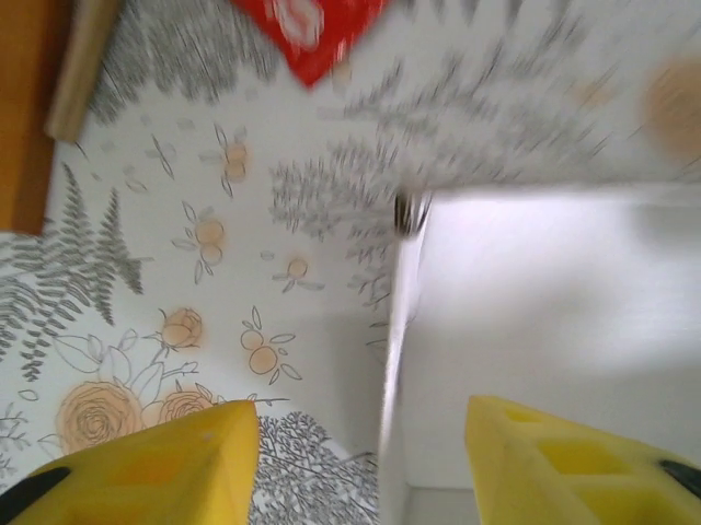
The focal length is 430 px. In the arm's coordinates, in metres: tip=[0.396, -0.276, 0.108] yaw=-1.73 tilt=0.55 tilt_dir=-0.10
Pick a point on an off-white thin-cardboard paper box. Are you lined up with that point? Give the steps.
Off-white thin-cardboard paper box: at (553, 301)
Going straight down, the gripper lands at: (368, 365)
Offset right in the picture ≈ 0.077 m
Offset up in the picture ≈ 0.026 m
Picture right, in the arm's axes = (cos(yaw), sin(yaw)) = (cos(-1.73), sin(-1.73)) = (-0.159, -0.987)
Picture up, in the arm's axes = (-sin(yaw), cos(yaw)) = (0.987, -0.159)
Move = offset right × picture right + offset up × picture up = 0.077 × (-0.159, -0.987) + 0.026 × (0.987, -0.159) = (0.013, -0.080) m
Target = tip + move = (0.396, -0.276) + (0.013, -0.080) = (0.409, -0.356) m
Length of the move = √(0.013² + (-0.080)²) = 0.081 m
Lined up (within 0.02 m)? 0.081 ≥ 0.02, so no
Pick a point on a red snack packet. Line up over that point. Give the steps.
Red snack packet: at (314, 32)
Going straight down, the gripper lands at: (368, 365)
Offset right in the picture ≈ -0.021 m
Offset up in the picture ≈ 0.141 m
Picture right, in the arm's axes = (cos(yaw), sin(yaw)) = (cos(-1.73), sin(-1.73)) = (-0.159, -0.987)
Picture up, in the arm's axes = (-sin(yaw), cos(yaw)) = (0.987, -0.159)
Move = offset right × picture right + offset up × picture up = -0.021 × (-0.159, -0.987) + 0.141 × (0.987, -0.159) = (0.143, -0.002) m
Target = tip + move = (0.396, -0.276) + (0.143, -0.002) = (0.539, -0.278) m
Length of the move = √(0.143² + (-0.002)²) = 0.143 m
Lined up to begin with (within 0.02 m)? 0.143 ≥ 0.02, so no
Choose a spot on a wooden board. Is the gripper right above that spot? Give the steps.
Wooden board: at (35, 26)
Going straight down, the gripper lands at: (368, 365)
Offset right in the picture ≈ -0.141 m
Offset up in the picture ≈ 0.146 m
Picture right, in the arm's axes = (cos(yaw), sin(yaw)) = (cos(-1.73), sin(-1.73)) = (-0.159, -0.987)
Picture up, in the arm's axes = (-sin(yaw), cos(yaw)) = (0.987, -0.159)
Move = offset right × picture right + offset up × picture up = -0.141 × (-0.159, -0.987) + 0.146 × (0.987, -0.159) = (0.167, 0.116) m
Target = tip + move = (0.396, -0.276) + (0.167, 0.116) = (0.563, -0.160) m
Length of the move = √(0.167² + 0.116²) = 0.203 m
Lined up (within 0.02 m)? 0.203 ≥ 0.02, so no
